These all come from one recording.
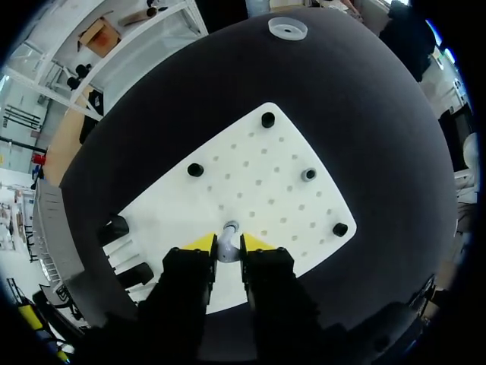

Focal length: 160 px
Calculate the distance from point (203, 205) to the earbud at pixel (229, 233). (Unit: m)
approx. 0.048 metres

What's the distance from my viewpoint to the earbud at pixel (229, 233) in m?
approx. 0.107 metres

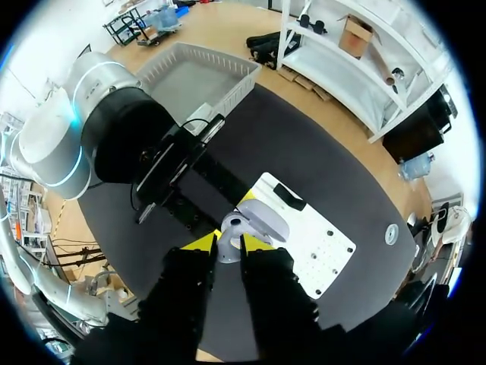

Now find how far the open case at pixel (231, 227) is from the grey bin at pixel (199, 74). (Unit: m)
approx. 0.471 metres

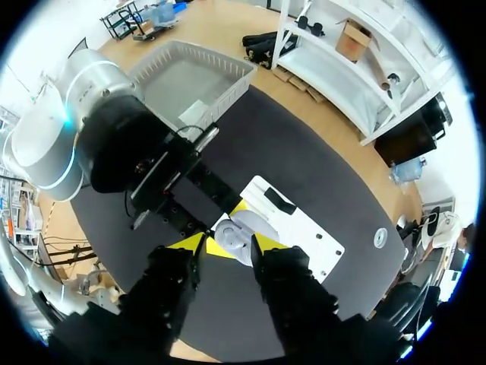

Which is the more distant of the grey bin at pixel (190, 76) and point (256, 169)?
the grey bin at pixel (190, 76)

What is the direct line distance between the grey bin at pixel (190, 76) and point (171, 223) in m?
approx. 0.446 metres

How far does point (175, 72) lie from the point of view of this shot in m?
approx. 0.411 metres

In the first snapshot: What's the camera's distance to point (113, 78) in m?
approx. 1.071 metres

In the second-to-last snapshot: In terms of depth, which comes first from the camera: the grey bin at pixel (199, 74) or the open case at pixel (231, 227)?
the open case

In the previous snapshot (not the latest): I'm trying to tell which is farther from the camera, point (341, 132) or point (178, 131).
point (341, 132)

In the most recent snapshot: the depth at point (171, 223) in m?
approx. 0.135 metres

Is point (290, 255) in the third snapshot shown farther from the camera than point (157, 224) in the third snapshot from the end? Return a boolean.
false

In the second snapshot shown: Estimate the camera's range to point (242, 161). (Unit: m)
approx. 0.345 metres

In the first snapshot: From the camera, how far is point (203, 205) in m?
approx. 0.146 metres

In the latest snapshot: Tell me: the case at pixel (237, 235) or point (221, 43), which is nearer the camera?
the case at pixel (237, 235)

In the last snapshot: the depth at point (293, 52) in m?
approx. 1.178 metres

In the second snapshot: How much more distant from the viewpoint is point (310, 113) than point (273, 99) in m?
approx. 0.792 metres

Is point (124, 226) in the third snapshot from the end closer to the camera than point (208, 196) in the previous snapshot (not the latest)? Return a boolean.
true

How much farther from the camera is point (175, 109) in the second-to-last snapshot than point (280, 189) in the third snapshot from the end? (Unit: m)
0.255 metres

